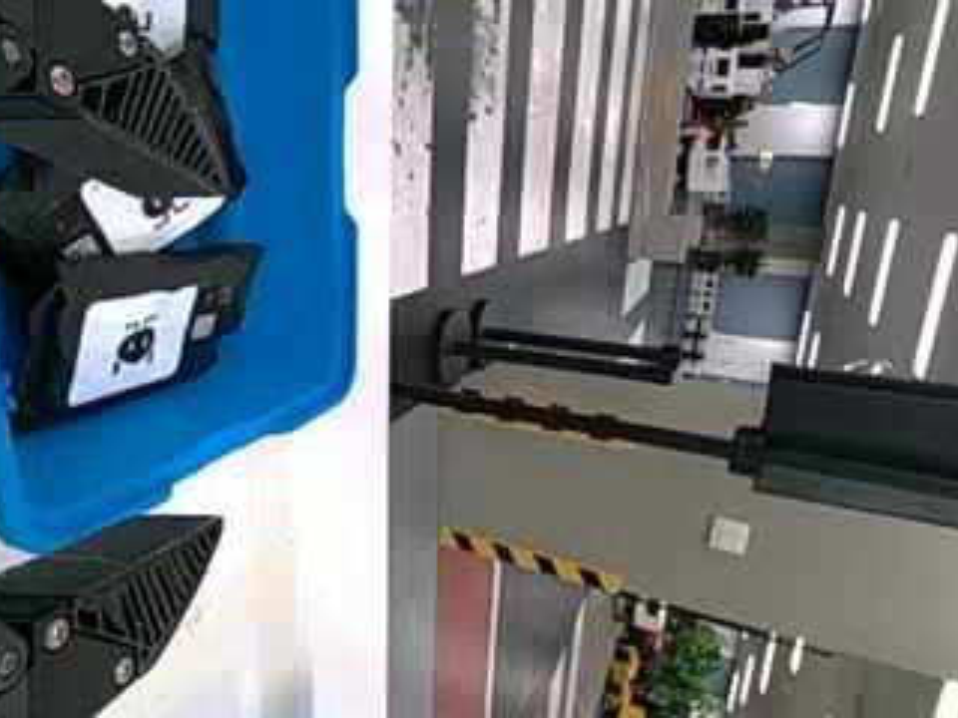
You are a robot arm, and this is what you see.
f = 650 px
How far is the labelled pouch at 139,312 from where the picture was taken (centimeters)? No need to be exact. 31 centimeters
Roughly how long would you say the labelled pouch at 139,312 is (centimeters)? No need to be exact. 12 centimeters
